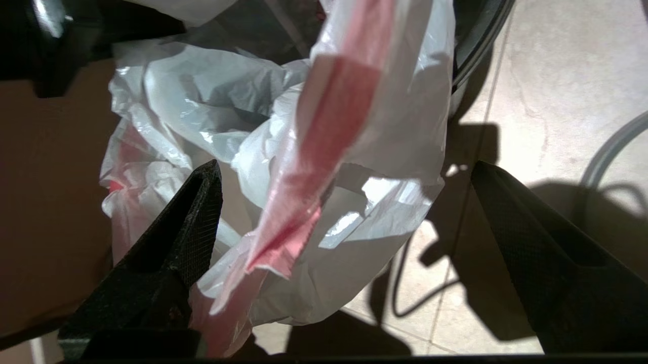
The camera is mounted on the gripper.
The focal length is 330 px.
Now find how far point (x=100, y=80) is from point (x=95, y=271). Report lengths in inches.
14 inches
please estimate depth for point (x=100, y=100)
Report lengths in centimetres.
54 centimetres
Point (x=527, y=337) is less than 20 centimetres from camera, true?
No
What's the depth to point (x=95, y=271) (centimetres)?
62 centimetres
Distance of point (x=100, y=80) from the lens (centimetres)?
54 centimetres
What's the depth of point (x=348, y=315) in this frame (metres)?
0.46 metres
